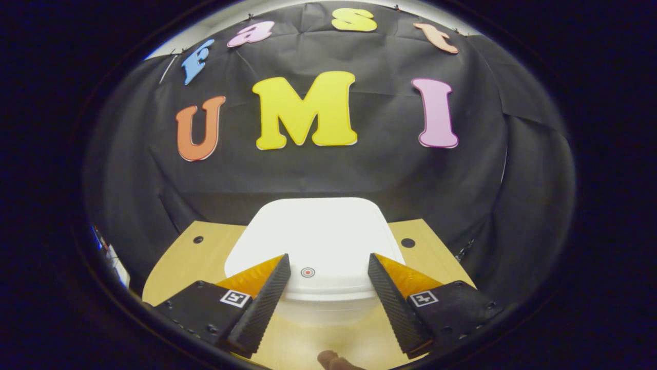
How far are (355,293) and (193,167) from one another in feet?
2.57

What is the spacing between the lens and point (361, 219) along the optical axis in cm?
25.5

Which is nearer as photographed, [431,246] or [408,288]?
[408,288]

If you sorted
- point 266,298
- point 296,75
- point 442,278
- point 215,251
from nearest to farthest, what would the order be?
point 266,298
point 442,278
point 296,75
point 215,251

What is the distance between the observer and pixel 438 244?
1.625 ft

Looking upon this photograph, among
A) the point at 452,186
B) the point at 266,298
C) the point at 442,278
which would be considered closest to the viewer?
the point at 266,298

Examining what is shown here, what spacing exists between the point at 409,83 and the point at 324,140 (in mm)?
396

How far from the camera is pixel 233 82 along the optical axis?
42.1 centimetres

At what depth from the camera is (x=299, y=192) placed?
587mm

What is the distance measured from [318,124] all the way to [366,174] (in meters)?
0.25

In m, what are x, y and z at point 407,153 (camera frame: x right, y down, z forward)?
(0.265, -0.141, 0.507)

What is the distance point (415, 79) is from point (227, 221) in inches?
40.34

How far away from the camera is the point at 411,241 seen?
540 mm

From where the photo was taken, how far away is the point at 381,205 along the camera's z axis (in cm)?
61.0

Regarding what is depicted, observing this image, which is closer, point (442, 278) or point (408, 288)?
point (408, 288)

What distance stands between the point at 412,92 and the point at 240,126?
62.7 cm

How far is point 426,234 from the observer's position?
0.56 metres

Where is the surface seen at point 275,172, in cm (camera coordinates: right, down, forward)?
(-19.5, -7.2, 56.3)

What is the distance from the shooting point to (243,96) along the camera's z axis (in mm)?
450

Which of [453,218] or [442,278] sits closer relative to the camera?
[442,278]

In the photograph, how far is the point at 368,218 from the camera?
10.17 inches

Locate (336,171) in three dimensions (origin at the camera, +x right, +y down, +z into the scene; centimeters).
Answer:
(2.1, -7.0, 55.7)

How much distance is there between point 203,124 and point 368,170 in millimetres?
701
